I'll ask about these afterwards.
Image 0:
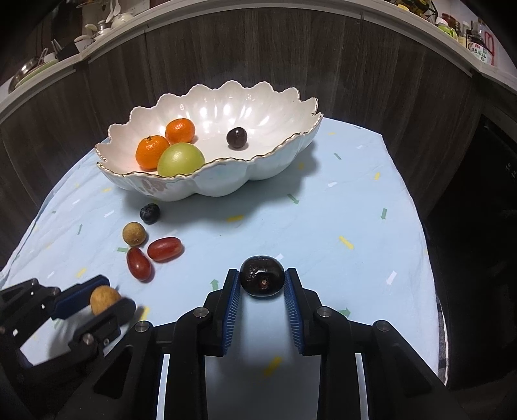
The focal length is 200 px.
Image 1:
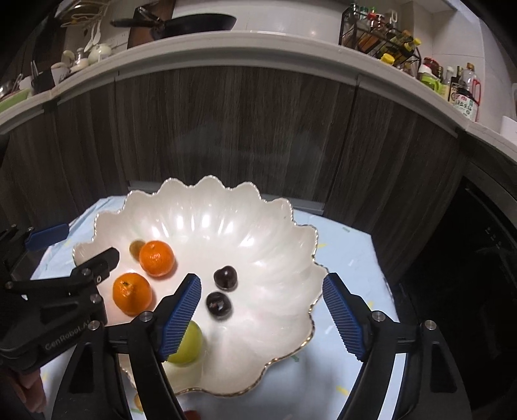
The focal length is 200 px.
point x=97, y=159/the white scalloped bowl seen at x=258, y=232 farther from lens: Point x=97, y=159
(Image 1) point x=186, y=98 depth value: 36.1cm
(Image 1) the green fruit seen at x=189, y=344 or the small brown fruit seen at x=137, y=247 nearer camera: The green fruit
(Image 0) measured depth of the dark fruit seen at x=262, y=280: 11.6cm
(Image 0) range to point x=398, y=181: 20.2cm
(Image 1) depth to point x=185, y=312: 8.9cm
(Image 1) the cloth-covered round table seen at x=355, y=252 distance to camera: 28.5cm
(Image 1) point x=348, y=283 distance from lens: 24.2cm
